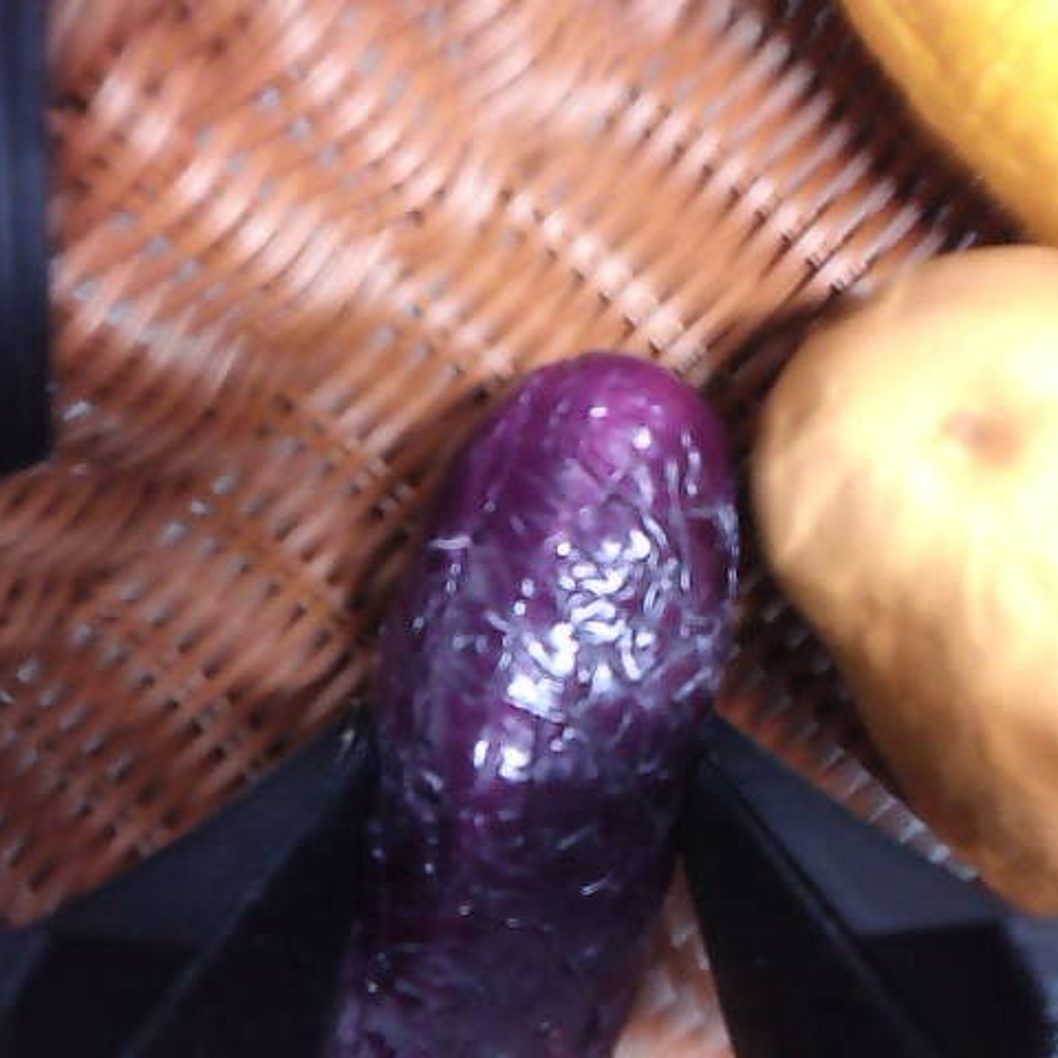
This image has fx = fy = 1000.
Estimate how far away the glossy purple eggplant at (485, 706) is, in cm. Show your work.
Actual size ≈ 3.4 cm
Opposite edges: (373, 687), (694, 743)
Apparent size = √((694 − 373)² + (743 − 687)²) = 326 px
Distance from the camera = focal length × actual size / apparent size = 1000 × 3.4 / 326 = 10.4 cm
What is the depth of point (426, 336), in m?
0.130
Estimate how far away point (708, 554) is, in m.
0.103
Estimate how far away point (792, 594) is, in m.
0.115
